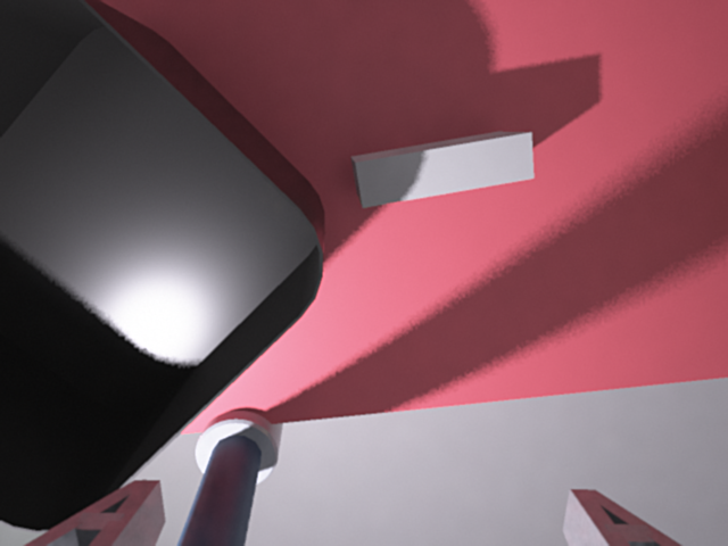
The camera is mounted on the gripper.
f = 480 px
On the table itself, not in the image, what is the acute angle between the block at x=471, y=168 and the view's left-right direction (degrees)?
9
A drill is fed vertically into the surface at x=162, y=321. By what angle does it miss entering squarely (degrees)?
0
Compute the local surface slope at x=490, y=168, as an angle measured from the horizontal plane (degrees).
0
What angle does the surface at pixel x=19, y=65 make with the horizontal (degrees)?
90
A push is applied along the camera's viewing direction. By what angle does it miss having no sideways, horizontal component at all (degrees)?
17
